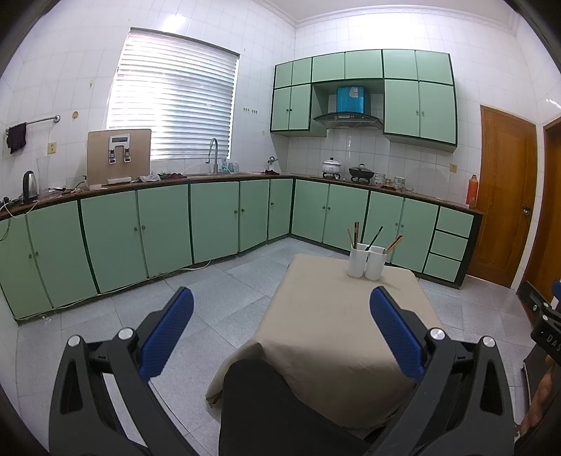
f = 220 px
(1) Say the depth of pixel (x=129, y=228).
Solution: 48.5 in.
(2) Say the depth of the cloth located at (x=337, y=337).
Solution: 20.1 in.
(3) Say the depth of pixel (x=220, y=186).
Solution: 69.7 in.
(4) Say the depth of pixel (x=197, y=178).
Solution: 65.5 in.
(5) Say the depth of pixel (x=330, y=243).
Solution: 96.8 in.
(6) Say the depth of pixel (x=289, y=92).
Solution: 97.0 in.
